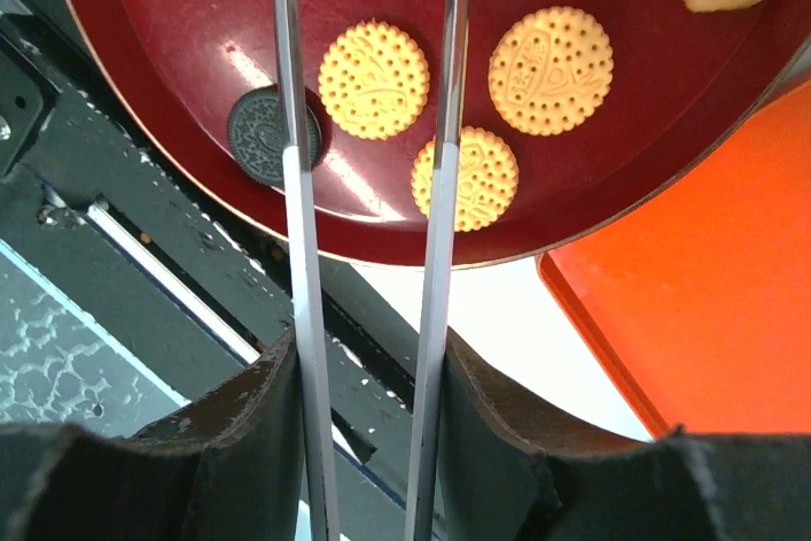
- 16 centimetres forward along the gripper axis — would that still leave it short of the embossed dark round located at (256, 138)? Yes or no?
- no
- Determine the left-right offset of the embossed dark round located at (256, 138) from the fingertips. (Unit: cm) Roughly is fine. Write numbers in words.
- five centimetres left
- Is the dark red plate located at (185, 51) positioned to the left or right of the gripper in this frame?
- left
